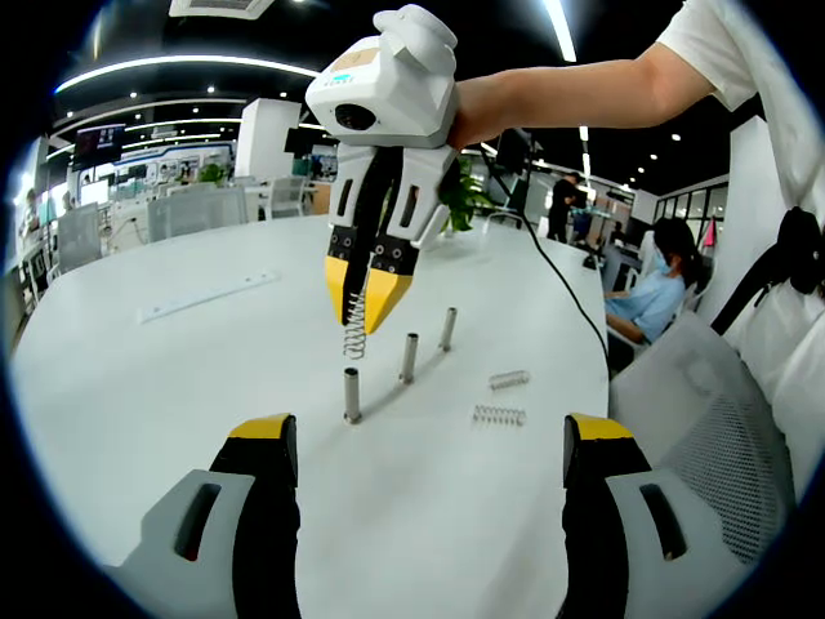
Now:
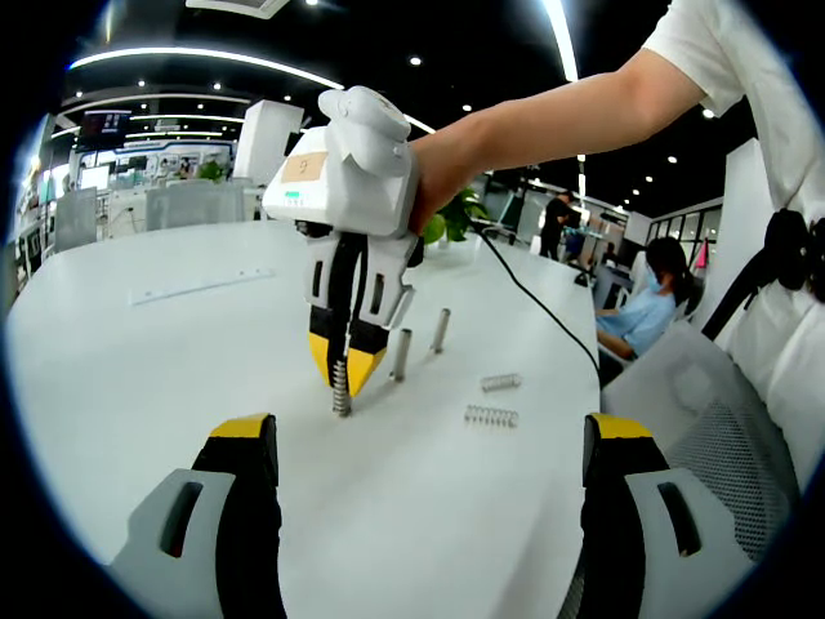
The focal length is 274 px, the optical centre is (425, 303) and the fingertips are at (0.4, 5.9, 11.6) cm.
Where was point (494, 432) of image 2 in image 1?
[502, 432]
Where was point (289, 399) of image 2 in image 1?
[302, 409]
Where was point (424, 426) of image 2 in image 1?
[433, 428]
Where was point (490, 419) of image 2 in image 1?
[498, 419]
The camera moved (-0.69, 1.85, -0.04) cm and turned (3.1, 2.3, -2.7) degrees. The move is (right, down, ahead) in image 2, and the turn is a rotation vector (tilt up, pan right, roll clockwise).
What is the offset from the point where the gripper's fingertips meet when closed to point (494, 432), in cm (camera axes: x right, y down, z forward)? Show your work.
Match in image 1: (502, 432)
Lens distortion: large, but it has little effect on this depth
With the camera's turn undone = (502, 432) rotated by (-3.1, -2.3, 2.7) degrees = (486, 453)
Shift in y = 453 − 432 = 21 px
Pixels from centre = 453 − 303 = 150 px
Depth = (focal length × move down − pixels from centre × move ahead) ÷ shift = (274 × 1.85 − 150 × (-0.04)) ÷ 21 = (506.9 − (-6)) ÷ 21 = 512.9 ÷ 21 = 24.4 cm
Right of the camera ≈ 6.9 cm
Down from the camera ≈ 12.9 cm
Offset = (right, down, depth) − fingertips = (6.9, 12.9, 24.4) − (0.4, 5.9, 11.6) = (6.5, 7.0, 12.8) cm
Is that point where the fingertips would close? no
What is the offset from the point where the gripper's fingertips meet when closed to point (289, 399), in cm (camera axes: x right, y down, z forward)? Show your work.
Match in image 1: (302, 409)
Lens distortion: too large to triangulate
Depth by eye ≈ 21.4 cm
Right of the camera ≈ -12.3 cm
Down from the camera ≈ 8.7 cm
Offset = (right, down, depth) − fingertips = (-12.3, 8.7, 21.4) − (0.4, 5.9, 11.6) = (-12.7, 2.8, 9.8) cm
Is that point where the fingertips would close? no
